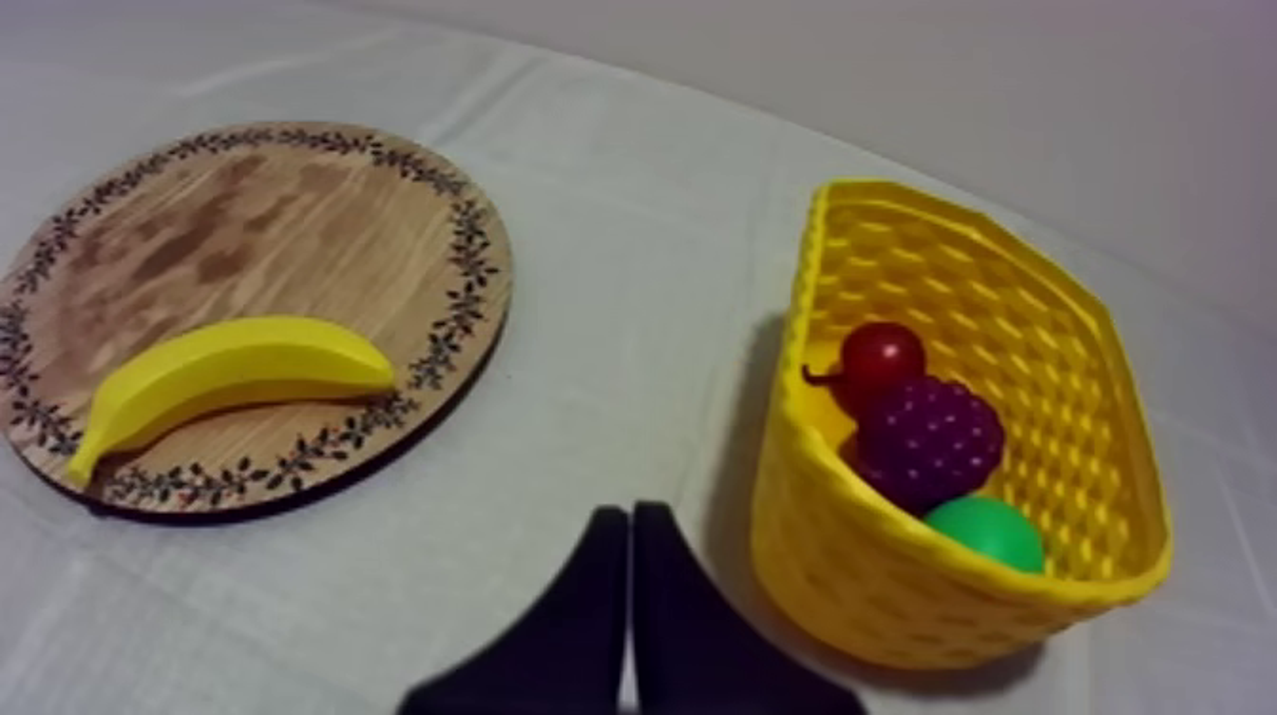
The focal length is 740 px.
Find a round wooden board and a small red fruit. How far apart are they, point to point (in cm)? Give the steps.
Round wooden board: pixel (295, 219), depth ≈ 38.7 cm
Small red fruit: pixel (884, 354), depth ≈ 35.7 cm
Gap in the image plane ≈ 33.3 cm
Depth gap = 38.7 − 35.7 = 3.0 cm
Distance = √(gap in the image plane² + depth gap²) = √(33.3² + 3.0²) = 33.4 cm
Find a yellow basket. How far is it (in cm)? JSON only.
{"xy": [914, 603], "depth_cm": 22.6}
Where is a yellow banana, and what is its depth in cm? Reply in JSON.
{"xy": [276, 358], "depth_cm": 28.3}
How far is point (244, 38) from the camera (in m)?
0.53
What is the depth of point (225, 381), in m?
0.28
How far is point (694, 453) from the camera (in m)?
0.34
